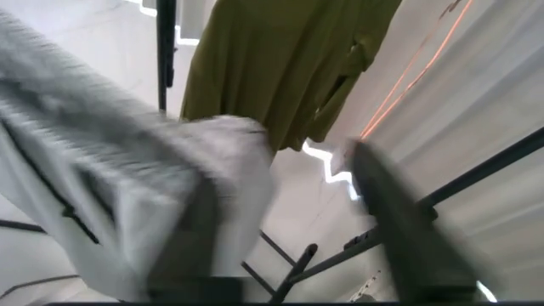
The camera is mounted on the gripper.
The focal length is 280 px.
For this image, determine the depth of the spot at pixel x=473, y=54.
About 85.4 centimetres.

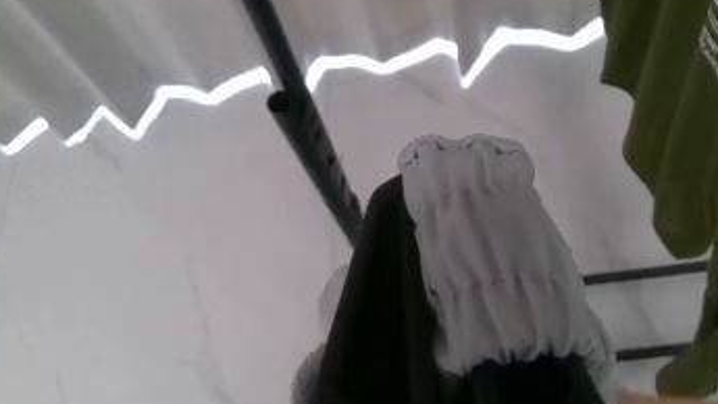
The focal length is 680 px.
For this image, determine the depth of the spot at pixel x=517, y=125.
About 139.6 centimetres.

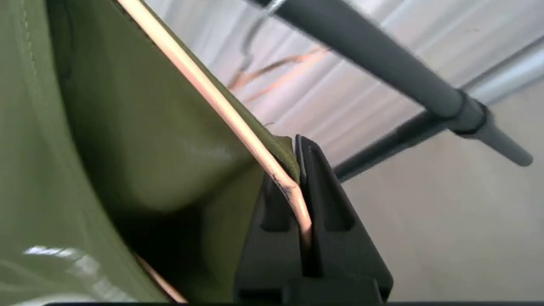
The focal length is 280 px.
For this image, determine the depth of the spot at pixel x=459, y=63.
About 106.6 centimetres.

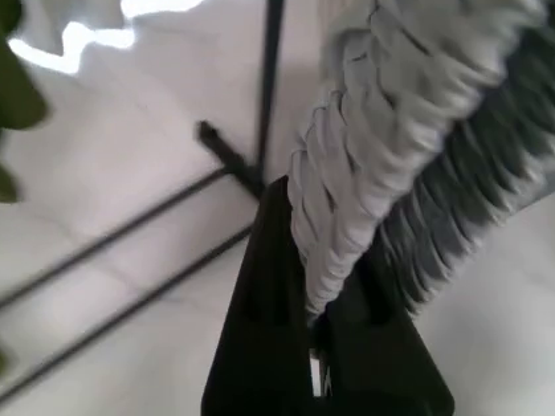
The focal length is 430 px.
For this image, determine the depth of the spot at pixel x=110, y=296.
About 73.6 centimetres.

